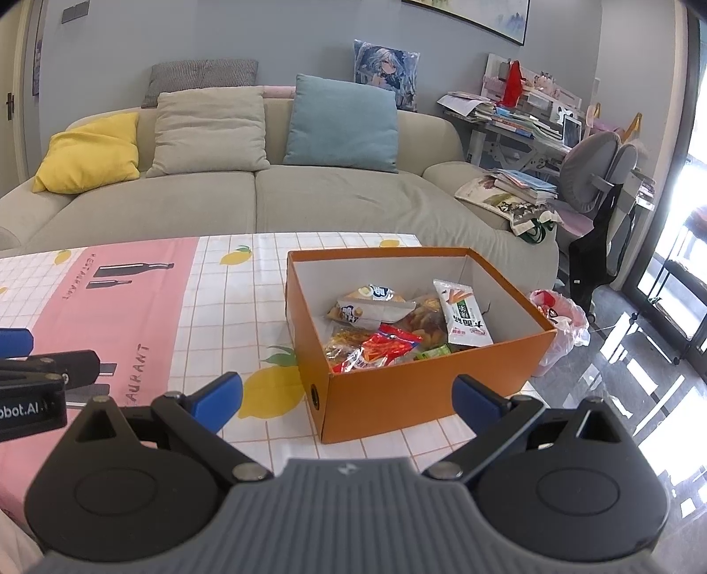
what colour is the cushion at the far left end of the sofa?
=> it's yellow.
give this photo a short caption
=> box of packaged snacks in a living room
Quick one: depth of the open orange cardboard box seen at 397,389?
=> 30.3 cm
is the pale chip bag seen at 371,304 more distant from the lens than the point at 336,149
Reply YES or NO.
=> NO
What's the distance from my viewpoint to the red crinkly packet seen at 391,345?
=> 39.0 cm
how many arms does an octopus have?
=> an octopus has eight arms.
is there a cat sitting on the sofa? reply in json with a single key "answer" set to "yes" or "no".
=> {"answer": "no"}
